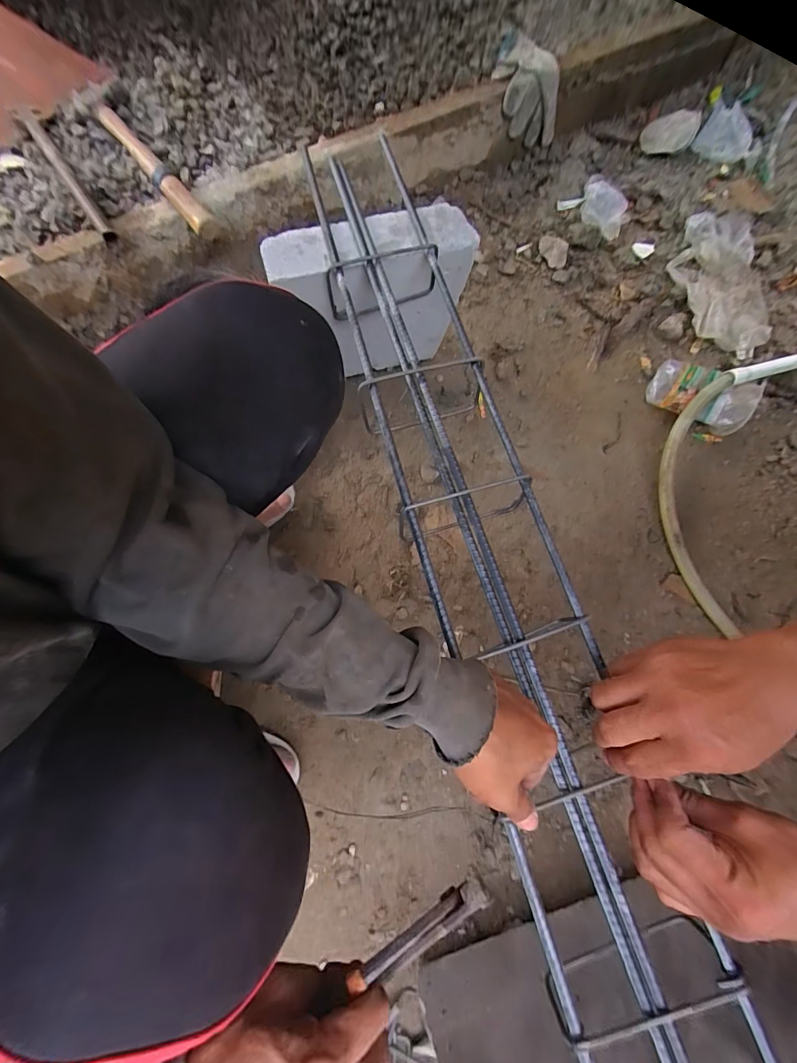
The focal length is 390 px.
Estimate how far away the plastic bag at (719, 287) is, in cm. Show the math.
Edges: (706, 212), (737, 361)
Real span ≈ 28.2 cm
Span in pixels = sqrt((737 - 706)^2 + (361 - 212)^2) = 152 px
Distance = focal length * real span / span in pixels = 390 * 28.2 / 152 = 72.4 cm
